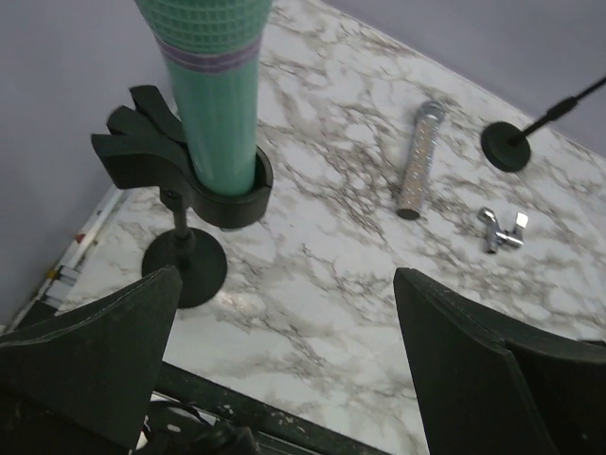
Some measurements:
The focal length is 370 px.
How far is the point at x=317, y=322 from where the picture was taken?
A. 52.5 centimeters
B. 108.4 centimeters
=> A
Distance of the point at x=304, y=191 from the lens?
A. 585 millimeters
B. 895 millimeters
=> A
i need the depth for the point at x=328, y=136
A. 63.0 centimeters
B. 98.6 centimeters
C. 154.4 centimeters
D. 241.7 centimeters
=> A
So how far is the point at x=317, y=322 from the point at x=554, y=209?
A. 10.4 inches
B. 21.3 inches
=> B
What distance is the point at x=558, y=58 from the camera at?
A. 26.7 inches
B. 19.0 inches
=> A
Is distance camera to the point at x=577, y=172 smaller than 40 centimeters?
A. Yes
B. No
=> B
